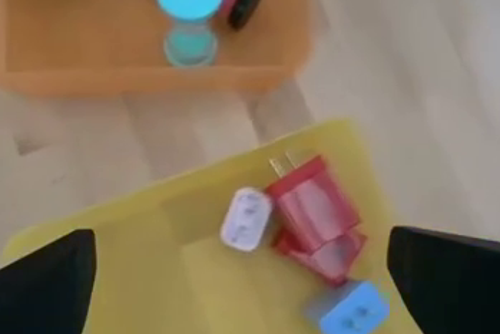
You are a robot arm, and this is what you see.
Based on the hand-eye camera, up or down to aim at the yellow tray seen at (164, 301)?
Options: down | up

down

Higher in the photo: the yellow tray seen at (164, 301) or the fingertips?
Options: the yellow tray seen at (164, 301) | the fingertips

the fingertips

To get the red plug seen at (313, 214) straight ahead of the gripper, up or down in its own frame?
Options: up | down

down

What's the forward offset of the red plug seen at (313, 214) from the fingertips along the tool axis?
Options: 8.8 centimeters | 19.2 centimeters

19.2 centimeters

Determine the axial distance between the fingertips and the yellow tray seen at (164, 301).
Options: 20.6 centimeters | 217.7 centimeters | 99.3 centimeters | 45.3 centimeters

20.6 centimeters

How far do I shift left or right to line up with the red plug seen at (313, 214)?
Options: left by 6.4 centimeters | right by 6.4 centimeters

right by 6.4 centimeters

